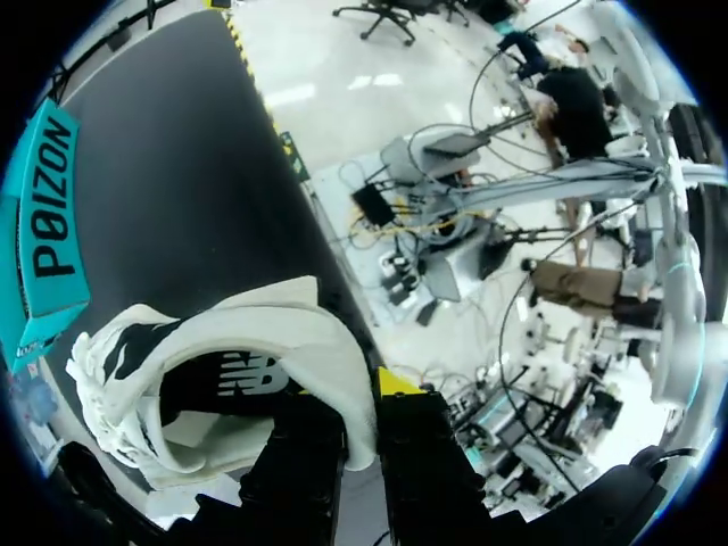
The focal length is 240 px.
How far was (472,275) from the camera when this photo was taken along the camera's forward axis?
100.6 centimetres

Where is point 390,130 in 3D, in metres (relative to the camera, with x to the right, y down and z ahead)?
(0.148, -0.852, 1.181)

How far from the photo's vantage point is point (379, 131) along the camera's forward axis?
115.7 centimetres

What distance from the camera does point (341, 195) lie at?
3.296 feet

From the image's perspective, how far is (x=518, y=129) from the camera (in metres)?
1.659

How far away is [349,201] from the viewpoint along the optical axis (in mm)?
1015

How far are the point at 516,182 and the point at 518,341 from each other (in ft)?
5.290

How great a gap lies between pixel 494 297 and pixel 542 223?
1.095 meters

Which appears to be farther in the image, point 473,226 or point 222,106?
point 473,226

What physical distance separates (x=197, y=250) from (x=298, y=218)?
150 mm

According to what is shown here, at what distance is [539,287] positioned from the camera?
64.11 inches

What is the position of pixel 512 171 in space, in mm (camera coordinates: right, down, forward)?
(1282, -939, 1649)

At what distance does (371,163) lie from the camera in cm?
103.1

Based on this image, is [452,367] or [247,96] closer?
[247,96]

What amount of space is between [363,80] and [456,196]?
97.9cm

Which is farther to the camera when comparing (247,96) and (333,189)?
(333,189)

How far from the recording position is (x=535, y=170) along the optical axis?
180.8 cm

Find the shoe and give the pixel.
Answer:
(229, 369)
